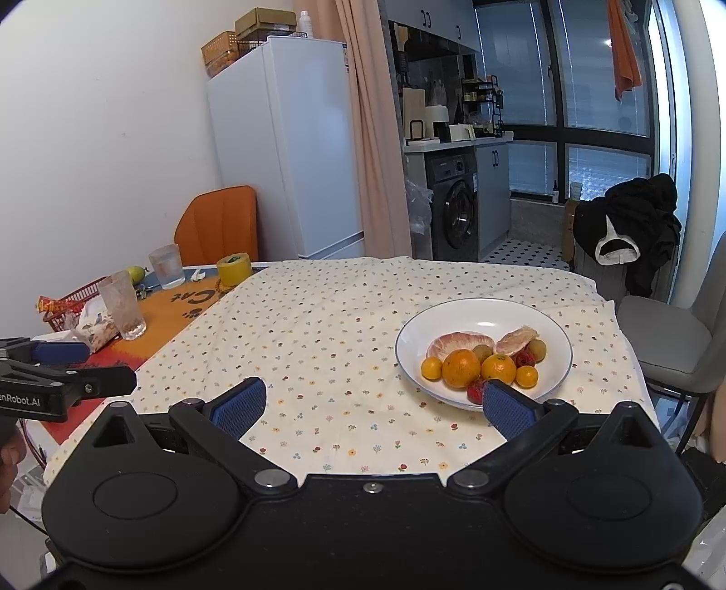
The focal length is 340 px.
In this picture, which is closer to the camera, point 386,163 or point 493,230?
point 386,163

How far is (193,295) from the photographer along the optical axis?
70.5 cm

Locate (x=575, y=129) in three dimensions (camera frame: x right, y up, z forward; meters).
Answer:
(1.599, 1.346, 2.080)

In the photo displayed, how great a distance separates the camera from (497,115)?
240.8 cm

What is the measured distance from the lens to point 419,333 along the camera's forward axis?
42.6 cm

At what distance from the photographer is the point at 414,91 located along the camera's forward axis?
1.597 m

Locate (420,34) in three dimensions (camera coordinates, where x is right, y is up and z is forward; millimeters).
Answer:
(290, 1607, 1571)

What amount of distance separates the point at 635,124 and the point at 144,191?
3.127 metres

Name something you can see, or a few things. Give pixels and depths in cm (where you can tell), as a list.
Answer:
- flowered tablecloth (326,327): 51.2 cm
- white plate (454,318): 44.7 cm
- red basket (68,304)

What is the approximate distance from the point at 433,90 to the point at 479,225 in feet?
4.019

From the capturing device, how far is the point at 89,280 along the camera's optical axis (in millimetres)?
1025

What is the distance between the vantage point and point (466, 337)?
407 mm

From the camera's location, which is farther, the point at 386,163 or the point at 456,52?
the point at 456,52

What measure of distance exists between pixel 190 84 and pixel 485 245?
218.5 cm

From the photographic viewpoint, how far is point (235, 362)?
0.458 meters

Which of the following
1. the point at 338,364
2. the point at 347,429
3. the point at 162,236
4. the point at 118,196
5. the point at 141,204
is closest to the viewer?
the point at 347,429

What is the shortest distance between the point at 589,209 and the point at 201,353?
128.7 cm

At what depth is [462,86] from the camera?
2.429m
